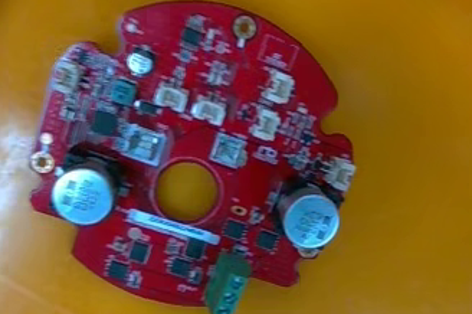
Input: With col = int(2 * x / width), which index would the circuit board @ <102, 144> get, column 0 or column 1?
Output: Column 0.
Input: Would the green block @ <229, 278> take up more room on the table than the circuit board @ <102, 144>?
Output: No.
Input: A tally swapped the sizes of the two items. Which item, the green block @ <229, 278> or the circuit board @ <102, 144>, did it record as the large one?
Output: The green block.
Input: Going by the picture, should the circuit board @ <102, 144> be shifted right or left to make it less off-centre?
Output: Right.
